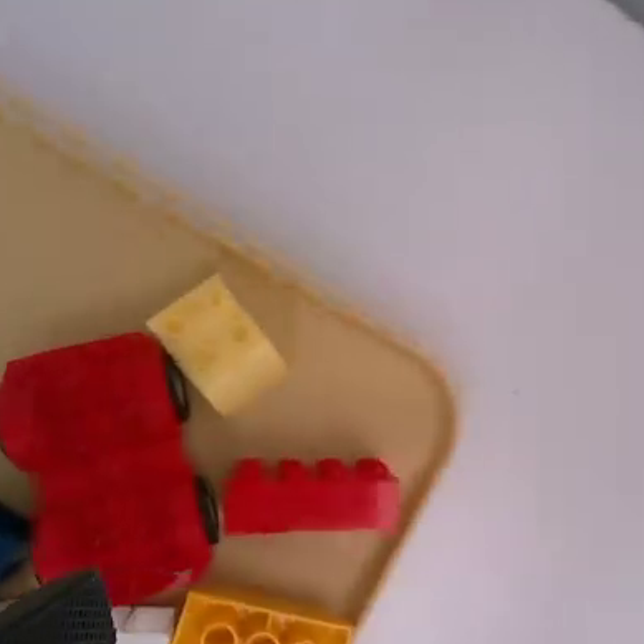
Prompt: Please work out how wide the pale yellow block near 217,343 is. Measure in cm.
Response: 3.3 cm

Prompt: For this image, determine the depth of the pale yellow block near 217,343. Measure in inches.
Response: 9.7 in

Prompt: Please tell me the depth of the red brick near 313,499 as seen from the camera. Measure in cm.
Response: 24.0 cm

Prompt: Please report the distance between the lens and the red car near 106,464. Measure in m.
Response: 0.226 m

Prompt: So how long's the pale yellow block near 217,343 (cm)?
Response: 4.9 cm

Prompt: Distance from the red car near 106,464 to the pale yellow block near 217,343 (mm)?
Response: 58 mm

